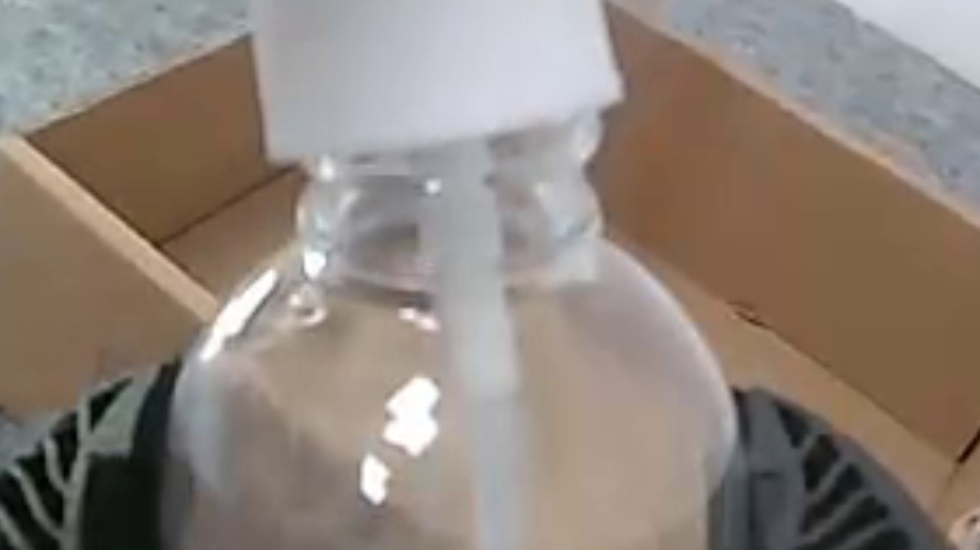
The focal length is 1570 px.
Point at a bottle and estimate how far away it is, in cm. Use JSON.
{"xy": [449, 432], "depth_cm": 10.7}
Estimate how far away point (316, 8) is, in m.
0.105
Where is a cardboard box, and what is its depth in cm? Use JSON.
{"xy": [848, 292], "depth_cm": 34.3}
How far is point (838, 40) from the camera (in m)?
0.490
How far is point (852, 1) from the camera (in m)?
0.511
